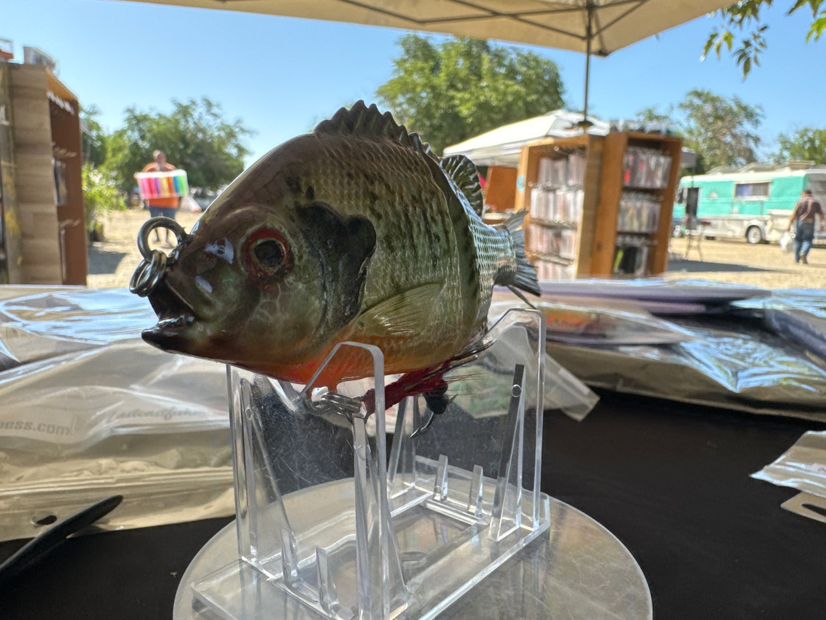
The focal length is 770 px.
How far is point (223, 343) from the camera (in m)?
0.218
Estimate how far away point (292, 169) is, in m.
0.224
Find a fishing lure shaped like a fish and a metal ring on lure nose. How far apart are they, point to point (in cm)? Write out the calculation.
Fishing lure shaped like a fish: at (337, 257), depth ≈ 22.4 cm
Metal ring on lure nose: at (153, 256), depth ≈ 21.9 cm
Offset in the image plane ≈ 5.2 cm
Depth offset = 22.4 − 21.9 = 0.5 cm
Distance = √(offset in the image plane² + depth offset²) = √(5.2² + 0.5²) = 5.2 cm
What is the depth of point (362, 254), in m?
0.225
